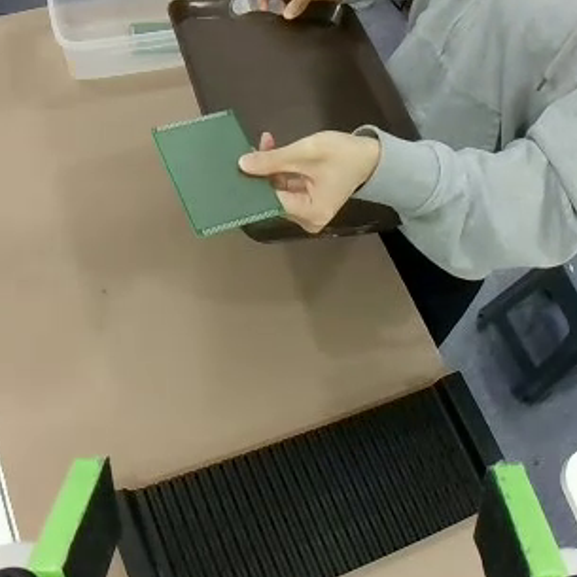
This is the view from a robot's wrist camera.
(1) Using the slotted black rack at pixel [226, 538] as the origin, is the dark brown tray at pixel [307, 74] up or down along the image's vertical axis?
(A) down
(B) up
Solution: (B) up
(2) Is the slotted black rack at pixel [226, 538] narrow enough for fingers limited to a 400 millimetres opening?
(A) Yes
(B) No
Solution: (A) Yes
